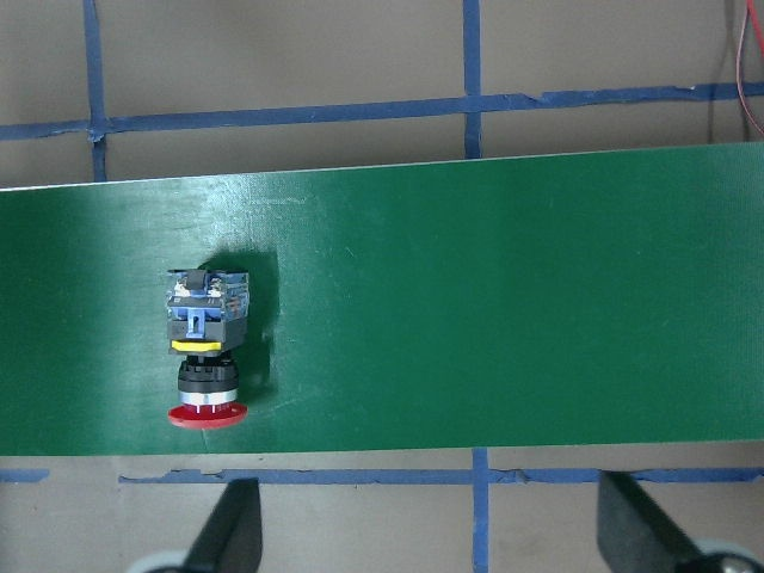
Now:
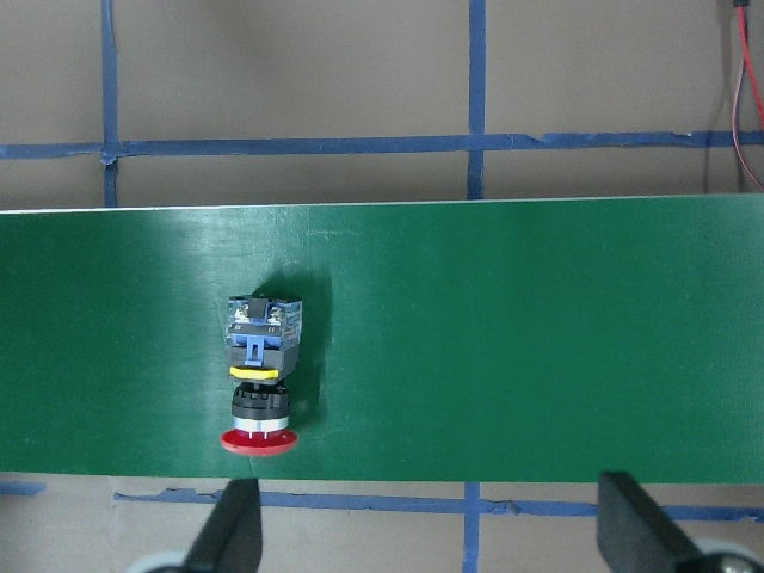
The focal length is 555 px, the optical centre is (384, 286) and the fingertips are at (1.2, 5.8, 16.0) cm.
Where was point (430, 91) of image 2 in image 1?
[423, 53]
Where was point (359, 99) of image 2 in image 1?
[350, 64]
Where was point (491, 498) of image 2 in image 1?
[499, 467]
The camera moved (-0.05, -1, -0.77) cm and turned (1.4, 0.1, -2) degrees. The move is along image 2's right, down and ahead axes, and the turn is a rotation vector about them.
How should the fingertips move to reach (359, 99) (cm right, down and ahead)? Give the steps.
Same point in image 1: (350, 64)
Lens distortion: small
Corrected for the turn = (350, 64) rotated by (-1.4, -0.1, 2) degrees = (357, 79)
Disparity in y = 79 - 99 = -20 px
Pixels from centre = 79 - 286 = -207 px
Depth = (focal length * move down - pixels from centre * move ahead) / disparity = (555 * (-1) - (-207) * (-0.77)) / (-20) = (-555 - 159.39) / (-20) = -714.39 / (-20) = 35.7 cm
Right of the camera = (x - centre x) * depth / focal length = (359 - 384) * 35.7 / 555 = -1.6 cm
Down from the camera = (y - centre y) * depth / focal length = (99 - 286) * 35.7 / 555 = -12.0 cm
Offset = (right, down, depth) - fingertips = (-1.6, -12.0, 35.7) - (1.2, 5.8, 16.0) = (-2.8, -17.8, 19.7) cm
Would closing now pinch that exact spot? no
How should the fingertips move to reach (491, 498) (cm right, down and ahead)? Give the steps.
Same point in image 1: (499, 467)
Lens distortion: small, but there's too little parallax to triangulate reliably
Estimated depth: about 37.1 cm
Right of the camera = (x - centre x) * depth / focal length = (491 - 384) * 37.1 / 555 = 7.2 cm
Down from the camera = (y - centre y) * depth / focal length = (498 - 286) * 37.1 / 555 = 14.2 cm
Offset = (right, down, depth) - fingertips = (7.2, 14.2, 37.1) - (1.2, 5.8, 16.0) = (6.0, 8.4, 21.1) cm
Would closing now pinch that exact spot? no
